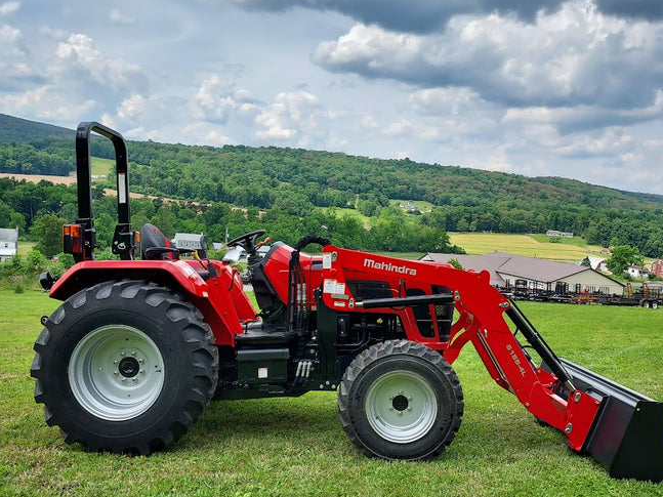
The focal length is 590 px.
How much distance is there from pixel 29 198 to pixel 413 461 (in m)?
60.4

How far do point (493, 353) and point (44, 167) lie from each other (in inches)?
2754

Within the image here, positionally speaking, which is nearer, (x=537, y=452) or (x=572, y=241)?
(x=537, y=452)

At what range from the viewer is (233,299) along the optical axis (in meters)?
6.30

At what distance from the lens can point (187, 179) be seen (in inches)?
1668

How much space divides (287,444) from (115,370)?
1693 millimetres

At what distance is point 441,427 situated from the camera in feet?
16.3

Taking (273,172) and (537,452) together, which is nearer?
(537,452)

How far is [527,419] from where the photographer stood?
21.5 ft

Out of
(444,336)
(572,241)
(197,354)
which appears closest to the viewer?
(197,354)

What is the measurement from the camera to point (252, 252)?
20.7 ft

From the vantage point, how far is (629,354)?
40.9 feet

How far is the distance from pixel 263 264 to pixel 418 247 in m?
21.0

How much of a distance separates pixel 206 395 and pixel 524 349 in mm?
2972

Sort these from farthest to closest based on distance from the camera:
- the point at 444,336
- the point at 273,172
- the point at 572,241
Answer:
the point at 572,241 → the point at 273,172 → the point at 444,336

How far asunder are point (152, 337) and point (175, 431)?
2.71ft

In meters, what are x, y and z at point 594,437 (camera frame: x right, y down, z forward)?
(2.30, 1.64, 5.01)

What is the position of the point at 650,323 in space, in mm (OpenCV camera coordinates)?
(11807, 2771, 21410)

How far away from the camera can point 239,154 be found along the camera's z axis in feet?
233

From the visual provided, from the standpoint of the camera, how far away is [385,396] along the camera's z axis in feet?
16.9

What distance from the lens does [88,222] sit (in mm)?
5572

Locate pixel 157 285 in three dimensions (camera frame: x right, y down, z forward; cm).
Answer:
(-157, 34, 532)
